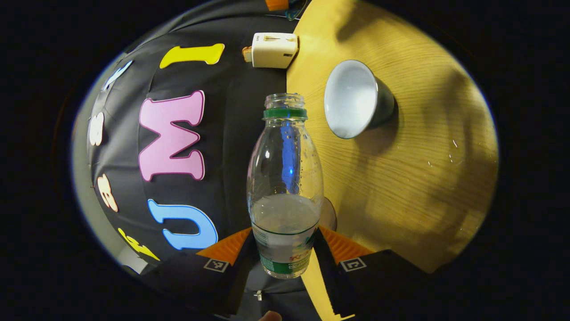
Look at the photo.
What distance separates point (219, 145) from the camera? Use inches. No need to be exact.
18 inches
From the camera, how far is point (204, 170)? Use inches. No need to be exact.
18 inches
How far into the scene is point (260, 212), counting from the camera? Use inches. No need to be exact.
4 inches
Depth reading at point (411, 169)? Use inches. No need to be exact.
3 inches
Give me the depth of point (224, 63). Use inches. No need to be exact.
16 inches
what is distance of point (282, 198) to the camera
Use inches. No need to be exact.
4 inches
What is the distance between the camera and point (257, 61)? Use inches. No need to be exact.
15 inches
